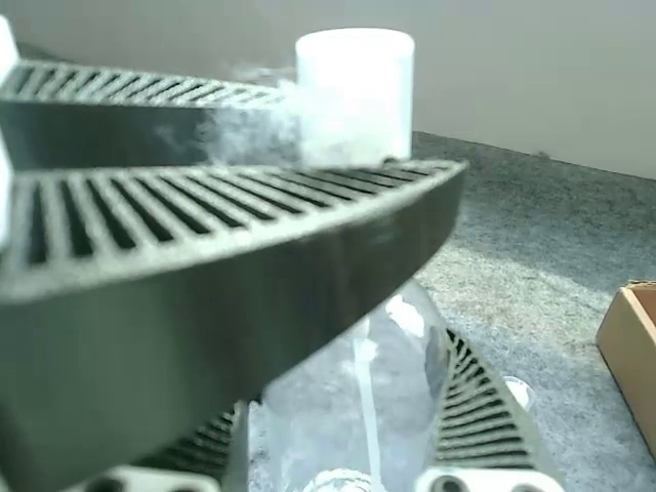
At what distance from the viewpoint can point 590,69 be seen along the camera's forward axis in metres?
0.377

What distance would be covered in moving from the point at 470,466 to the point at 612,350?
0.199 meters

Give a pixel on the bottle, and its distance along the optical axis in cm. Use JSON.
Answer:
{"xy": [349, 385], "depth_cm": 9.5}

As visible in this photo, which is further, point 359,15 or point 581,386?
point 359,15

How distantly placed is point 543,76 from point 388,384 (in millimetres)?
381

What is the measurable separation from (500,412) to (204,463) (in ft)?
0.182

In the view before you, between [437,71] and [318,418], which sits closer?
[318,418]

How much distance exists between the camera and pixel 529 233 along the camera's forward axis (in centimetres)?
33.8

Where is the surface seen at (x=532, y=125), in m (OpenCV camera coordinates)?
(0.173, -0.109, 0.419)

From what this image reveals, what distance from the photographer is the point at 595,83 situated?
1.251 feet

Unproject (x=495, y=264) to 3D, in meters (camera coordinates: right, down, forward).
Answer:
(0.103, 0.012, 0.308)

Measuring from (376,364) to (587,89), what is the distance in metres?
0.385

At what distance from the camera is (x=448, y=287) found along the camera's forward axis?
0.290m

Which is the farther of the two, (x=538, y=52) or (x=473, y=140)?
(x=473, y=140)

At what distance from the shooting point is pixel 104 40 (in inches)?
22.09

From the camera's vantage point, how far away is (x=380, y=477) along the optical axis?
0.336ft

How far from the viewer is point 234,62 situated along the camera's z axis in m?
0.505

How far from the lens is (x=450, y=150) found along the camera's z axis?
1.432 ft
